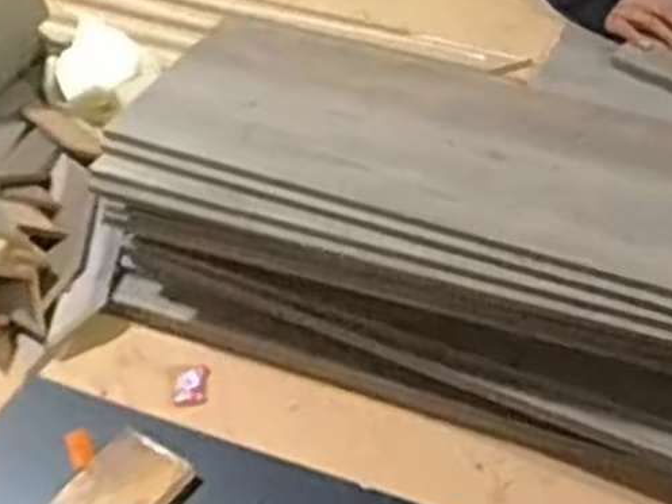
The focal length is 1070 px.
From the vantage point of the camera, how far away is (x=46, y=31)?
132.3 cm

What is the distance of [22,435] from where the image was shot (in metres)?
0.963

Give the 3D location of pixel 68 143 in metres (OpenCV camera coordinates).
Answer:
(-0.288, -0.119, 1.210)

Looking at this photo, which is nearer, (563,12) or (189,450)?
(189,450)

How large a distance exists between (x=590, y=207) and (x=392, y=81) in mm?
241

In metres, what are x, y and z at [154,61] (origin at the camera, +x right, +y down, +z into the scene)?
(-0.200, -0.214, 1.232)

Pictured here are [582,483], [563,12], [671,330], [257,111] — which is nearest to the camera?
[671,330]

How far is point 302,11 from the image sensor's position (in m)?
1.405

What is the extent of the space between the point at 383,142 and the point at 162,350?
0.942ft

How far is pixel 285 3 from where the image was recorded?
142.6 cm

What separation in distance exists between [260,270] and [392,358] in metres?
0.139

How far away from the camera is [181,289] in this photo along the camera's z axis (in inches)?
40.03

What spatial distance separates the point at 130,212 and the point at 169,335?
12.6cm

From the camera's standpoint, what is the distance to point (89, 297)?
104.4 cm

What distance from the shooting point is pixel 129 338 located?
1028 mm

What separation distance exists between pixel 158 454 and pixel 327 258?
21.4 centimetres

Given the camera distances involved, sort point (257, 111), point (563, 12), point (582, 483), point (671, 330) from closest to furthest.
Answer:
point (671, 330)
point (582, 483)
point (257, 111)
point (563, 12)

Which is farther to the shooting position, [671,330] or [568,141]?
[568,141]

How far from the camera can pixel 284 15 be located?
4.574 feet

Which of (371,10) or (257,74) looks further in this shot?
(371,10)

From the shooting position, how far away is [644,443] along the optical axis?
2.678 feet

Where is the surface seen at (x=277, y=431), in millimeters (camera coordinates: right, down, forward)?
(-48, 153, 931)

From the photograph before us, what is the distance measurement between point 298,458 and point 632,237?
0.336 metres
